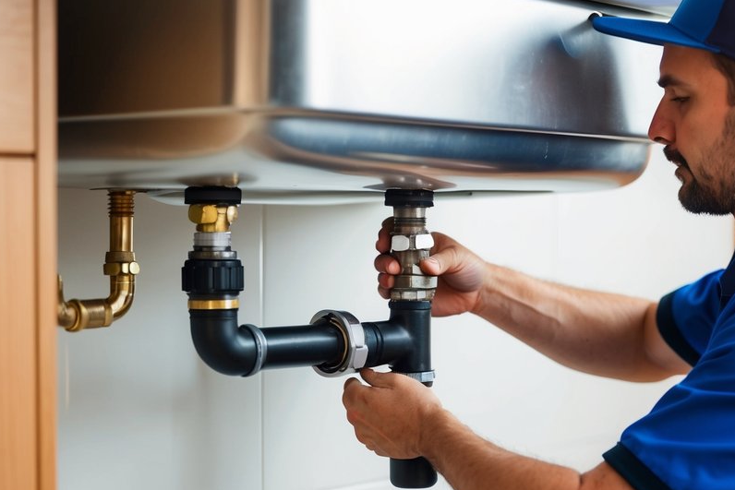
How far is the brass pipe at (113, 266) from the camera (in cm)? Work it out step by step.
Endpoints: (109, 191), (108, 326)
Actual size ≈ 10.8 cm
Apparent size = sqrt((109 - 108)^2 + (326 - 191)^2) = 135 px
Focal length ≈ 1180 px
Distance from the camera = focal length * actual size / apparent size = 1180 * 10.8 / 135 = 94.4 cm
